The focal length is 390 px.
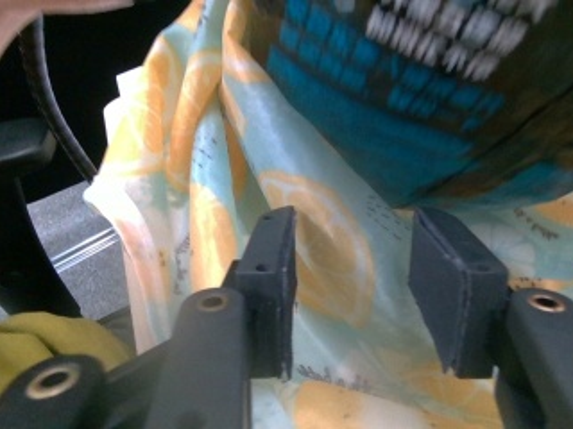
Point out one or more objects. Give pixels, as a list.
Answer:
- orange-print cloth [326,260]

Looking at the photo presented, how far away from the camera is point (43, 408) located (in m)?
0.05

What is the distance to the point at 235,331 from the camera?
61 millimetres

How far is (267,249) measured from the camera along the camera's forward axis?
3.26 inches

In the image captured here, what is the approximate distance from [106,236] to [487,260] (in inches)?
53.49

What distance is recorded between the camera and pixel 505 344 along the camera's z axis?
0.07 m

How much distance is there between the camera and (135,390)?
0.208 ft

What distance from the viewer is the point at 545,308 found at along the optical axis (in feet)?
0.21

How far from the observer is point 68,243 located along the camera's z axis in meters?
1.30

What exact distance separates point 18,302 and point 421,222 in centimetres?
48.3

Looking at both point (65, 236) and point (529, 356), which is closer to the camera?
point (529, 356)

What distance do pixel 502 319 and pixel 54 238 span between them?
1483mm

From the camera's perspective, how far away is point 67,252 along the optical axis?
1267 mm

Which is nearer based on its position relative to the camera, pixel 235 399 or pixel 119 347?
pixel 235 399

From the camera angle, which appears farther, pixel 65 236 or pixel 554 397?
pixel 65 236

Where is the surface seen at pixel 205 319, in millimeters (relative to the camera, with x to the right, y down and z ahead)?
(-13, 17, 65)

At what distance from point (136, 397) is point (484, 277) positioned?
0.206 ft

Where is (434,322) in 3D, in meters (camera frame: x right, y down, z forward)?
(0.034, 0.025, 0.085)
